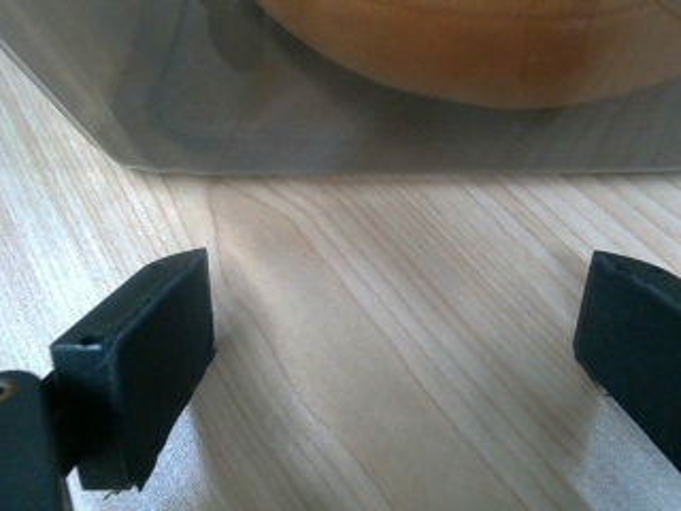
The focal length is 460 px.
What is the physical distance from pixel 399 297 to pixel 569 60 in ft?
0.193

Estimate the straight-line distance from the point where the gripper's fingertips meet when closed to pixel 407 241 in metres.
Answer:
0.011

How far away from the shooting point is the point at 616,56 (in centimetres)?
8.5

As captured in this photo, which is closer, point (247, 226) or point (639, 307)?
point (639, 307)

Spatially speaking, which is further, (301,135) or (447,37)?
(301,135)

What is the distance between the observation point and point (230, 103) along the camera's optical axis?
9.9 centimetres

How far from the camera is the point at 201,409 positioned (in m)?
0.096

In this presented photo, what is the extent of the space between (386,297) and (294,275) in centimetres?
2.2

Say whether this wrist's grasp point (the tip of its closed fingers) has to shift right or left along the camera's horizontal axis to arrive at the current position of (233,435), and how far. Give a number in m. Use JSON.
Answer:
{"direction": "left", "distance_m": 0.032}

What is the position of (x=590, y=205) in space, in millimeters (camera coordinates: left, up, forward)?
(-64, 13, 117)

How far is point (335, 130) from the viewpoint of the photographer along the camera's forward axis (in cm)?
9.5

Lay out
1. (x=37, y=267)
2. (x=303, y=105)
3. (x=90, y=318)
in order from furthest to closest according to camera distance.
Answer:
(x=37, y=267) > (x=303, y=105) > (x=90, y=318)

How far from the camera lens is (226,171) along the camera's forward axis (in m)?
0.121

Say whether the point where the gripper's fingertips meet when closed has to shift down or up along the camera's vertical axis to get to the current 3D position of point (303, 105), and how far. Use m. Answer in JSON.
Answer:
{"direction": "up", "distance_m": 0.035}

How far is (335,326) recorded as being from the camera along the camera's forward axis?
104 mm

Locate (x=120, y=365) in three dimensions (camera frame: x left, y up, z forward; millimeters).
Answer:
(29, -14, 61)

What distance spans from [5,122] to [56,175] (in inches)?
1.12

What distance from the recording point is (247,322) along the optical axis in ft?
0.343

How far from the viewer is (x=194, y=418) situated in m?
0.095

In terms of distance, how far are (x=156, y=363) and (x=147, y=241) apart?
0.053m

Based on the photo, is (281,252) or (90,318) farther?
(281,252)

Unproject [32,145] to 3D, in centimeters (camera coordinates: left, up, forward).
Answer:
(8.6, 3.1, 13.1)

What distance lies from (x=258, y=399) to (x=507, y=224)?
0.237ft

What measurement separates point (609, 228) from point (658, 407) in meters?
0.058

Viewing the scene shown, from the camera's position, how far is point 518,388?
0.096 m

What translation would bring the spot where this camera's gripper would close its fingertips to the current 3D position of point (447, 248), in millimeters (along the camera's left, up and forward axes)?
(-15, 8, 0)

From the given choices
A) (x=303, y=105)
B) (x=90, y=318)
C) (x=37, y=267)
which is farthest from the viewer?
(x=37, y=267)
